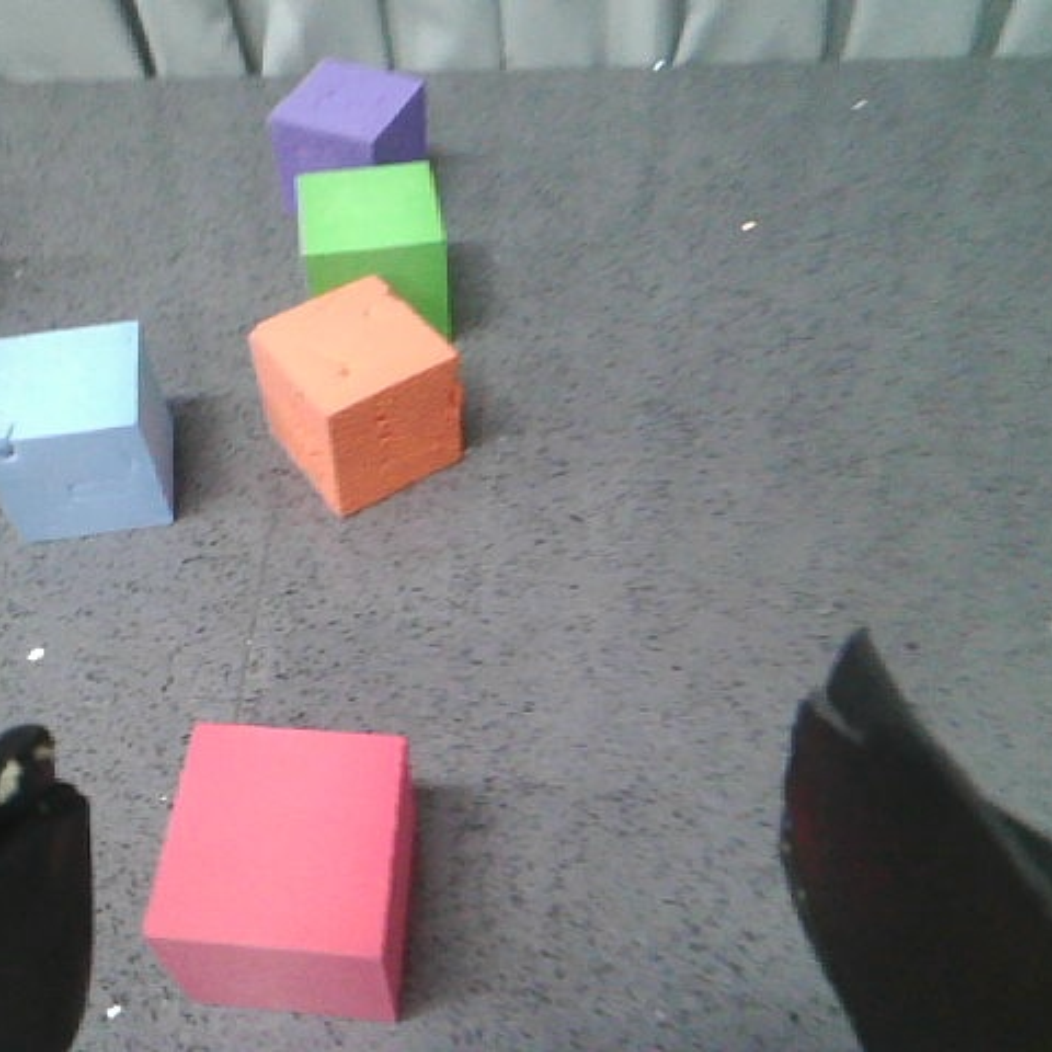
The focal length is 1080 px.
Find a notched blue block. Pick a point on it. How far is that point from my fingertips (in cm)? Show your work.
Where the fingertips would meet: at (432, 796), depth ≈ 11.7 cm
Notched blue block: at (69, 426), depth ≈ 40.1 cm
Forward = object depth - fingertip depth = 40.1 - 11.7 = 28.4 cm
Right of the fingertips ≈ -12.7 cm
Down from the fingertips ≈ -5.9 cm
Straight-line distance = √(forward² + right² + down²) = √(28.4² + (-12.7)² + (-5.9)²) = 31.7 cm
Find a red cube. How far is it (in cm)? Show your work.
Location: (286, 864)
Opposite edges: (268, 1008), (296, 731)
Apparent size = √((296 - 268)² + (1008 - 731)²) = 278 px
Actual size ≈ 8.0 cm
Distance from the camera = focal length × actual size / apparent size = 1080 × 8.0 / 278 = 31.1 cm
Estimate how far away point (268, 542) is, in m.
0.435
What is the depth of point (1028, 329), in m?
0.490
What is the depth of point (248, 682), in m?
0.392
